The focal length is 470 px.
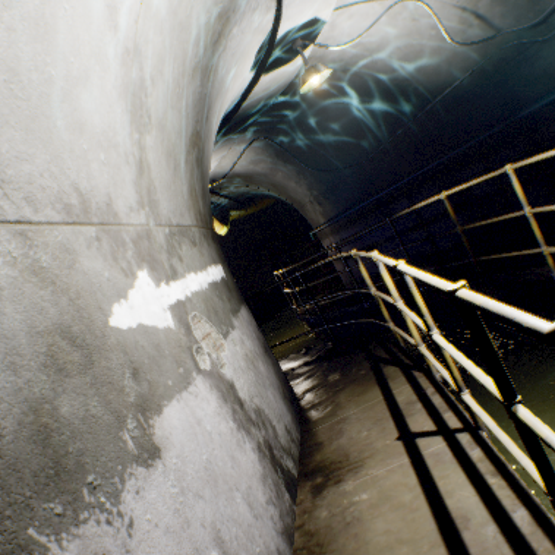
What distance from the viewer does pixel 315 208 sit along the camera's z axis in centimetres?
1091

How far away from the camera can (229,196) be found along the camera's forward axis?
1529cm

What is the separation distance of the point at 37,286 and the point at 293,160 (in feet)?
28.7

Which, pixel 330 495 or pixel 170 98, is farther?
pixel 170 98

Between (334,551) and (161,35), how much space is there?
349 centimetres

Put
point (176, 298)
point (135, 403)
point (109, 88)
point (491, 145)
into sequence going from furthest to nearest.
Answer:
point (491, 145)
point (176, 298)
point (109, 88)
point (135, 403)

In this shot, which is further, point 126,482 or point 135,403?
point 135,403

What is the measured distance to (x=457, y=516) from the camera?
2.38m

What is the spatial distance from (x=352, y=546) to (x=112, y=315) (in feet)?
6.15

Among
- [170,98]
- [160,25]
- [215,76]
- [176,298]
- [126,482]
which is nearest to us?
[126,482]

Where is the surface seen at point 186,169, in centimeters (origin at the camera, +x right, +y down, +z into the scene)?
(-83, -94, 440)

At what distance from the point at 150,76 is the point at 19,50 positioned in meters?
1.50

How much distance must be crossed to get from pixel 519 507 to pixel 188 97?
152 inches

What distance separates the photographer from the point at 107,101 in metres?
2.72

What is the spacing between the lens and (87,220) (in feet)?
7.44

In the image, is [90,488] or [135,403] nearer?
[90,488]

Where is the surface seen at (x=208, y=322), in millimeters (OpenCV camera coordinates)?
(-532, 365, 3534)

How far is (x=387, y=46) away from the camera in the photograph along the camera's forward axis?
717 centimetres

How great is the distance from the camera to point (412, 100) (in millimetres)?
7988

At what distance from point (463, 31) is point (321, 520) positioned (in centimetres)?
614

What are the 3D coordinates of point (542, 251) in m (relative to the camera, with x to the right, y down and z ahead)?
(2.86, -0.23, 5.35)

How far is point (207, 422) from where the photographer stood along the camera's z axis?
8.43 ft

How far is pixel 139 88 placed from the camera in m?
3.19
